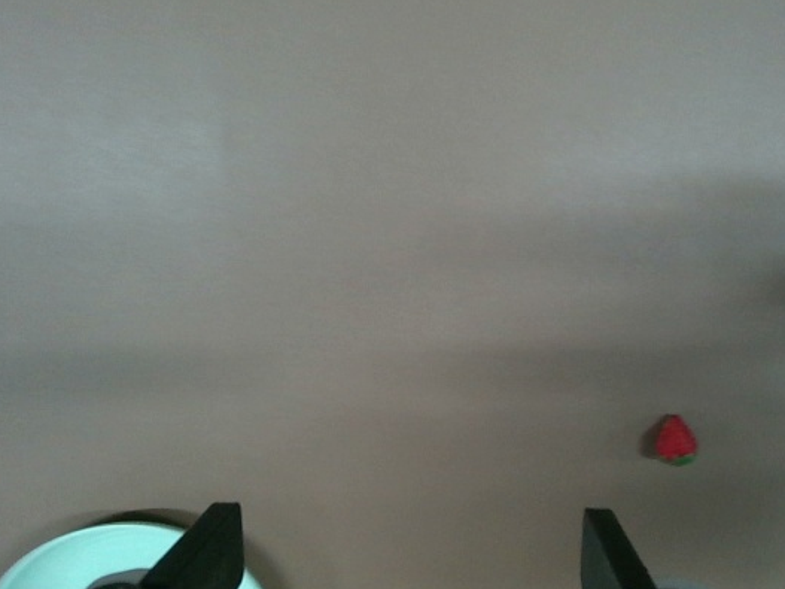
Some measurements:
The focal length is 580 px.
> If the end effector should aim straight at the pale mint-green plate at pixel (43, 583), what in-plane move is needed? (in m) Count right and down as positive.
-0.284, +0.148
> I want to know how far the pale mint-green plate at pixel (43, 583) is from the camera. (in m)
0.415
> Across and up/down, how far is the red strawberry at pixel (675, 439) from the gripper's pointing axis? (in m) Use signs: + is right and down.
+0.183, +0.051
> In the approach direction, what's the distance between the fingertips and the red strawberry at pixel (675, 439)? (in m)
0.275
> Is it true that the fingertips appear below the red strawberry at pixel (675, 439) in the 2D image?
yes
